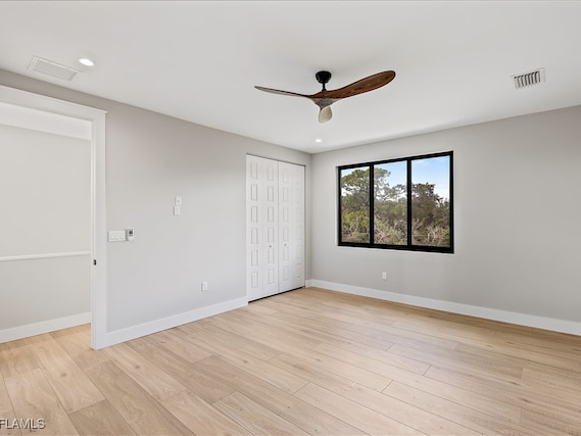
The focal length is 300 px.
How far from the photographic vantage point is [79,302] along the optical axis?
4029 mm

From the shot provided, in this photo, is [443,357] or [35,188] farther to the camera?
[35,188]

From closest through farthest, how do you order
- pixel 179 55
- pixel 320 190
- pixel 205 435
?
pixel 205 435 < pixel 179 55 < pixel 320 190

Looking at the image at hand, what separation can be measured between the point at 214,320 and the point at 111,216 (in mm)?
1830

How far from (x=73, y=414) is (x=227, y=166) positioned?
325cm

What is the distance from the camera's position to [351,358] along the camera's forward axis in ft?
9.56

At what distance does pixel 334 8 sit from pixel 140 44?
4.76ft

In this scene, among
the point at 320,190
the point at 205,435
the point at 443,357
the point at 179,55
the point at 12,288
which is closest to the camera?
the point at 205,435

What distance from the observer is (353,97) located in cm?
318

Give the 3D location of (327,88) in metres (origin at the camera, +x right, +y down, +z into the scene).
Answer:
(0.37, -1.27, 2.94)

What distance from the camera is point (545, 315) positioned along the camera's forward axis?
3571 millimetres

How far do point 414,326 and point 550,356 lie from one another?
1327 mm

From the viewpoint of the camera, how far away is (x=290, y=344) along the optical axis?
3.27 metres

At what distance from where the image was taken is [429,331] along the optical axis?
3.56 metres

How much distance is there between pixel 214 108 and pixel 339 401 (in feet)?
10.6

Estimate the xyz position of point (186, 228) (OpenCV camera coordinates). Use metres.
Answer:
(-1.37, 0.14, 4.04)

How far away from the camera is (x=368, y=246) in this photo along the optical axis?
17.3 ft

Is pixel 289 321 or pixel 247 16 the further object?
pixel 289 321

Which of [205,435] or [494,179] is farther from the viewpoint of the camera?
[494,179]

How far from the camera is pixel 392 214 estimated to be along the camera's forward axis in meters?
4.97

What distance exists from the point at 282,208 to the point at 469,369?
3679 millimetres

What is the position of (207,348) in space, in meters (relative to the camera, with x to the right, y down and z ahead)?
(-0.86, 1.37, 3.20)

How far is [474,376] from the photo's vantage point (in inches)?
100
